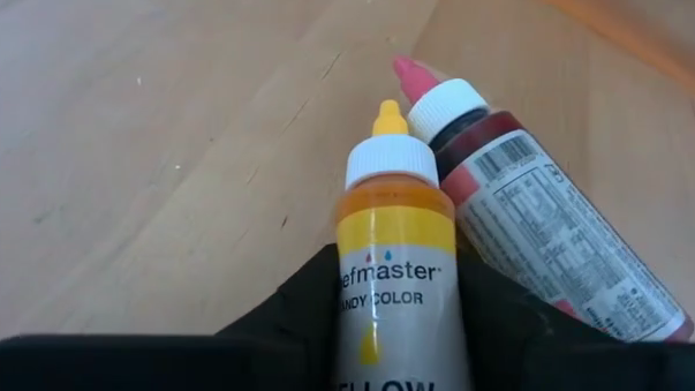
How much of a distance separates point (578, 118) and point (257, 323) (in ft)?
0.47

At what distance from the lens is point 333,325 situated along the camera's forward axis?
0.08 metres

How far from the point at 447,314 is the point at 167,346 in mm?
60

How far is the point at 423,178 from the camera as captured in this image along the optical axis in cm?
9.7

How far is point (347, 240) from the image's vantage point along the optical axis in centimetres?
8.9

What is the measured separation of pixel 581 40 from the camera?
6.63 inches

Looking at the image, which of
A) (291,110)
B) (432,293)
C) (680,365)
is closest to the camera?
(680,365)

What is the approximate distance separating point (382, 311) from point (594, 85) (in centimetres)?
14.2

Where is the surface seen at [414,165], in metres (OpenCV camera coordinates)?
(0.017, -0.008, 0.097)

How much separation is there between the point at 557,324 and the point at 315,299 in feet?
0.14

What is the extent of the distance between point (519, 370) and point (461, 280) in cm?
2.6

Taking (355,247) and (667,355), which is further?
(355,247)

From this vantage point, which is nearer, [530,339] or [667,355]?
[667,355]

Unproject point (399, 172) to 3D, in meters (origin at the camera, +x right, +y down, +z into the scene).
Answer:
(0.013, -0.006, 0.095)

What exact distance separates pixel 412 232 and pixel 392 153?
0.02 meters

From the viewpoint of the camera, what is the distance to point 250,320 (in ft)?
0.21

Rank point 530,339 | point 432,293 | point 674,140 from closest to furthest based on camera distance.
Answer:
1. point 530,339
2. point 432,293
3. point 674,140

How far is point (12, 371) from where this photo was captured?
3.7 centimetres

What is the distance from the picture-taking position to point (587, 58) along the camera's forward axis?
0.533 feet

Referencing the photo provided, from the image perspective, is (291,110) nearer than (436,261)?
No

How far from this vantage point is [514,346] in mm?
63

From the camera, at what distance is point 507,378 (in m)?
0.07

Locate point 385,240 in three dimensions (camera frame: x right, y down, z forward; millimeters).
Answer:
(9, 10, 84)
